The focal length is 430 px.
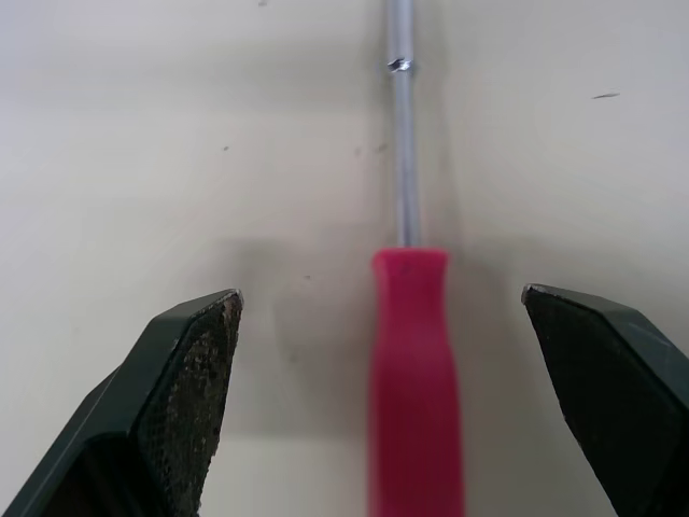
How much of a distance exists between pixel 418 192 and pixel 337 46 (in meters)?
0.054

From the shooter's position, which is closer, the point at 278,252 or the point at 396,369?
the point at 396,369

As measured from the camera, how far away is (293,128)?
0.413 feet

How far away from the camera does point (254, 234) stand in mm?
120

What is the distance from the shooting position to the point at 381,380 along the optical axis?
0.093m

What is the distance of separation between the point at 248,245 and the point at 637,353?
0.304 feet

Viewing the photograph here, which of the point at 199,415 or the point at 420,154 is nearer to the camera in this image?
the point at 199,415

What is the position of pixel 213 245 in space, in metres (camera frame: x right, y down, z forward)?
(-0.038, -0.004, 0.120)

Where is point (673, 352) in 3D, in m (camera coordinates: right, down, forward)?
(0.050, 0.014, 0.064)

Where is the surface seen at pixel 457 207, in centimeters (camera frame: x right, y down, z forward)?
(3.0, -1.5, 11.8)

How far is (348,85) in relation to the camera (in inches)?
5.02

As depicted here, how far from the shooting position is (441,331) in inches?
4.01

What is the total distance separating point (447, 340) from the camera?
0.102 meters

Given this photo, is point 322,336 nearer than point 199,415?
No

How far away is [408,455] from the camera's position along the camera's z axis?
86 mm

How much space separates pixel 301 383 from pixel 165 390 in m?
0.050

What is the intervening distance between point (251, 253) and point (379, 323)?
4.2 cm

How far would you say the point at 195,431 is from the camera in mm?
71

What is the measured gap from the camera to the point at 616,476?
0.069m

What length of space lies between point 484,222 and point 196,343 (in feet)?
0.266

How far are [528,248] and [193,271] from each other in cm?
9.2
